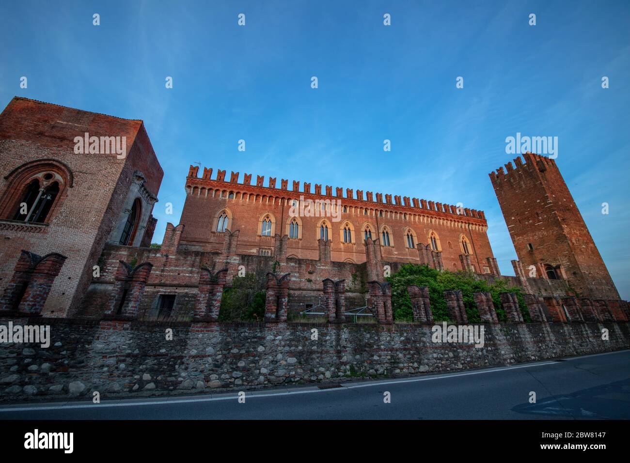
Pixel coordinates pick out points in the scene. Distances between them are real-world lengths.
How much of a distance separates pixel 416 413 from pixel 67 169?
19.2m

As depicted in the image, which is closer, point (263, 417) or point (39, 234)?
point (263, 417)

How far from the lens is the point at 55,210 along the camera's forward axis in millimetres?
12898

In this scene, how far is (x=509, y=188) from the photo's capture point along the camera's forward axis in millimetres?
34469

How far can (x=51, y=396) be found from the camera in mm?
5715

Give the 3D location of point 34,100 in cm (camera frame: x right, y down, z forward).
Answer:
(-1637, -763, 1432)

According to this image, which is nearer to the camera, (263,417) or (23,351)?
(263,417)

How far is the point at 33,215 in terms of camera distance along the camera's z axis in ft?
42.2

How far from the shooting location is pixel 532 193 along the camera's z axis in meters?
31.7

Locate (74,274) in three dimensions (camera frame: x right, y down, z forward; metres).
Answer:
(-11.94, 2.13, 12.17)

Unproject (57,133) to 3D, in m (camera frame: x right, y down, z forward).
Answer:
(-14.75, -5.62, 14.05)

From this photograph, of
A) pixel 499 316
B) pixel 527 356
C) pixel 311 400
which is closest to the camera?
pixel 311 400

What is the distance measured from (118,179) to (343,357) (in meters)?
15.9

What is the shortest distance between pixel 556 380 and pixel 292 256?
18.9 metres

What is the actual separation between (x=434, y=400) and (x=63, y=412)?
741cm

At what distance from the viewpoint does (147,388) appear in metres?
6.19

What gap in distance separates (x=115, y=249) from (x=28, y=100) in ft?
32.6

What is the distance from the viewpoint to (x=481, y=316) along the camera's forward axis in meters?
11.7

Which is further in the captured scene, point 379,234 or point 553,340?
point 379,234

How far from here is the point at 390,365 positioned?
28.1ft

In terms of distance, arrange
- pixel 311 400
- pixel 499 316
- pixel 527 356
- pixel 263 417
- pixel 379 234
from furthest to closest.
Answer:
1. pixel 379 234
2. pixel 499 316
3. pixel 527 356
4. pixel 311 400
5. pixel 263 417

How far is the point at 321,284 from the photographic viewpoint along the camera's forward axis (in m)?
16.7

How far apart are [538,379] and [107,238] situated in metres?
20.6
